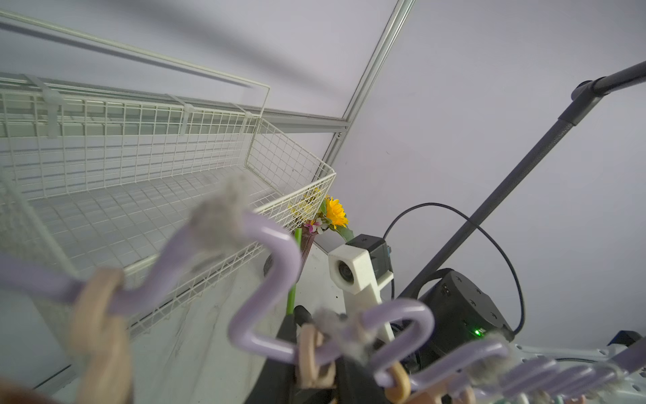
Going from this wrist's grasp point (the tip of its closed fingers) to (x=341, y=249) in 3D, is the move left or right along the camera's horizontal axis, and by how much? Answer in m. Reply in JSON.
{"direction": "right", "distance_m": 0.020}

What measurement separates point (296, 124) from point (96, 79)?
31.4 cm

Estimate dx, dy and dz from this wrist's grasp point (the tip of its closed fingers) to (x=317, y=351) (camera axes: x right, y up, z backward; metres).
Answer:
(0.000, 0.003, 0.020)

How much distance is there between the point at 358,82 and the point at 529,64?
0.396 m

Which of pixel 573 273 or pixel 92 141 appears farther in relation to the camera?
pixel 573 273

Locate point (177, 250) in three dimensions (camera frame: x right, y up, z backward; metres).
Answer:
(-0.037, -0.013, -0.060)

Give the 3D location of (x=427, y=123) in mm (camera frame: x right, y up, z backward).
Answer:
(308, 201, -639)

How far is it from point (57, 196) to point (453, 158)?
75.7 centimetres

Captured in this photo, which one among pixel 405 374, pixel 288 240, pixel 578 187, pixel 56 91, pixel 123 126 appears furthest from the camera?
pixel 578 187

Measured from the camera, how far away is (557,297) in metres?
0.599

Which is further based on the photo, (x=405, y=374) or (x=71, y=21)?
(x=71, y=21)

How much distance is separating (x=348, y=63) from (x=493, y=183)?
482 mm

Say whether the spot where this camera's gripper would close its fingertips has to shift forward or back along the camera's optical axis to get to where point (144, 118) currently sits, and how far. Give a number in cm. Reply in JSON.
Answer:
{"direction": "forward", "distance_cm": 12.2}

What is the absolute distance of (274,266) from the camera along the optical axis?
0.211ft

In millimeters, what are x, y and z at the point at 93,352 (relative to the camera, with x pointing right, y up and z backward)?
(-62, -40, -63)

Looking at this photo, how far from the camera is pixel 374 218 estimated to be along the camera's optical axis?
2.544 feet

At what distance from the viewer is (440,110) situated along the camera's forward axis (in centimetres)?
61.8

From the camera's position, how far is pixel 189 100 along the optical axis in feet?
0.861

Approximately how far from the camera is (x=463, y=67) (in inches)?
22.66

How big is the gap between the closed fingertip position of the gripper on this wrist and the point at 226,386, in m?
0.432

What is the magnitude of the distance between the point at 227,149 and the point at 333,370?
1.122 feet

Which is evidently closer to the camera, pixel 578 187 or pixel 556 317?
pixel 578 187

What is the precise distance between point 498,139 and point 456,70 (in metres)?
0.197

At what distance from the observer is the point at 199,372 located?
39.8 cm

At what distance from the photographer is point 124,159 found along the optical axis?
9.54 inches

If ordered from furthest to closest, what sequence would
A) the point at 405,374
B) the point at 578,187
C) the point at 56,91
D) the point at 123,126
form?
1. the point at 578,187
2. the point at 123,126
3. the point at 56,91
4. the point at 405,374

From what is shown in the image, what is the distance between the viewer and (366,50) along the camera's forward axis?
1.937 ft
